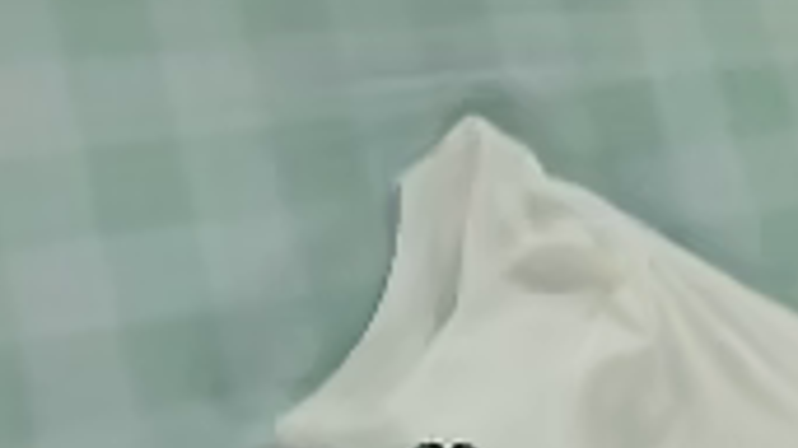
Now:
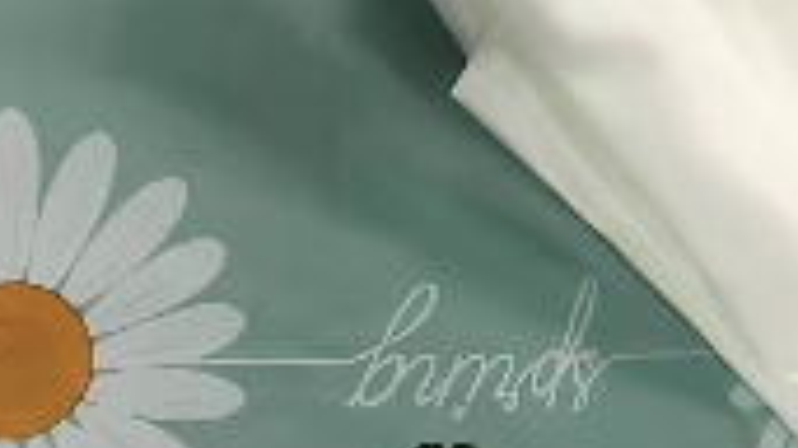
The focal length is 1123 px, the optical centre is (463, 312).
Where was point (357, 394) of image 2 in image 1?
out of view
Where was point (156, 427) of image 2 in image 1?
out of view
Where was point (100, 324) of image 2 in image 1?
out of view
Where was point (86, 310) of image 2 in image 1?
out of view
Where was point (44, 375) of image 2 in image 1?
out of view
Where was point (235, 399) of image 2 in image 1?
out of view
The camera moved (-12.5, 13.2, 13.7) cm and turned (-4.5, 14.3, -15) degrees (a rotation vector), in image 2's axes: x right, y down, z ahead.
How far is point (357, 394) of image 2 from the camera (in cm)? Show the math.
Same point in image 1: out of view, so can't triangulate
Estimated depth: about 32.7 cm
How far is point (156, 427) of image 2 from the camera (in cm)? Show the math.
Same point in image 1: out of view, so can't triangulate
Estimated depth: about 29.3 cm
